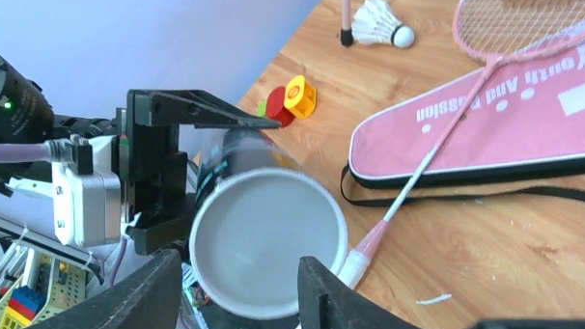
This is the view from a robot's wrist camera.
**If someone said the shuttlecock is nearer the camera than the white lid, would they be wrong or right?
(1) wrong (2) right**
(1) wrong

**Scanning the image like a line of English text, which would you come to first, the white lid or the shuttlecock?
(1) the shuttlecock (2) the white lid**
(2) the white lid

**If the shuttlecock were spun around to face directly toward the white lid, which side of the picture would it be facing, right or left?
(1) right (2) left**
(2) left

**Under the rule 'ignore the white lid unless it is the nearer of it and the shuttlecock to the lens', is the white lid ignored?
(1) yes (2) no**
(2) no

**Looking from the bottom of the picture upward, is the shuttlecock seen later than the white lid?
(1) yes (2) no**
(1) yes

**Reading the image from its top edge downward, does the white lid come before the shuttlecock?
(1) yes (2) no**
(2) no

